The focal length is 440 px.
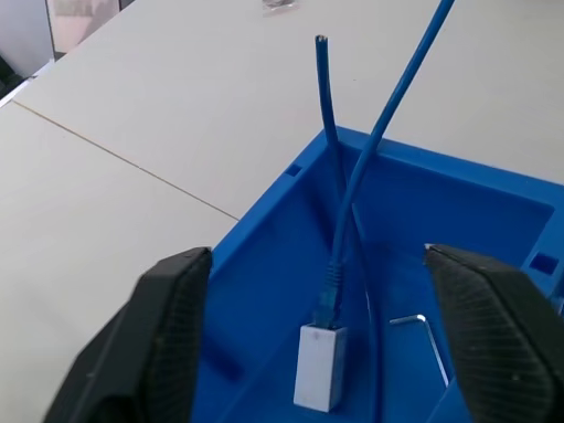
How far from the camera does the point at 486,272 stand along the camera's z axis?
0.077m

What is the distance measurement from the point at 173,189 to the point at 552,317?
0.352 meters

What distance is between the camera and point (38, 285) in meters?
0.373

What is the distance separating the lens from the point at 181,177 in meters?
0.397

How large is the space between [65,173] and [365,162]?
0.397 metres

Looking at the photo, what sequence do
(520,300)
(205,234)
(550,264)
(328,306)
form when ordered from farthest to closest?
(205,234) > (328,306) > (550,264) > (520,300)

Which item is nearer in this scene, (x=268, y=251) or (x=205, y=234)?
(x=268, y=251)

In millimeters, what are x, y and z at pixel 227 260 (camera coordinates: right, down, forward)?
(-24, 22, 193)

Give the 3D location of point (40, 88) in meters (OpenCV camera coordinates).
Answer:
(-0.371, -0.188, 0.662)

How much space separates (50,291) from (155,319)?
1.148 feet

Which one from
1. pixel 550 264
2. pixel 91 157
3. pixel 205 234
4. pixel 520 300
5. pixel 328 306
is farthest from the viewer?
pixel 91 157

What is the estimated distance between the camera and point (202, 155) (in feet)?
1.339

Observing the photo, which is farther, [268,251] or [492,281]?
[268,251]

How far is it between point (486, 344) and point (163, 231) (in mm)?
314

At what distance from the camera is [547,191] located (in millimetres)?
159

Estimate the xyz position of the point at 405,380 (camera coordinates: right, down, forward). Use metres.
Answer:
(0.059, 0.081, 0.207)

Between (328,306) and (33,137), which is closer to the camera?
(328,306)

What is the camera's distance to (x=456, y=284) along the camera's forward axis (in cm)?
8.6

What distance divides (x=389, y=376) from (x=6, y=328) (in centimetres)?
31.6

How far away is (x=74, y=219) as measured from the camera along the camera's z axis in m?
0.414

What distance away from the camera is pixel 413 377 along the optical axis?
207 millimetres

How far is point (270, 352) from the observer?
0.234 metres
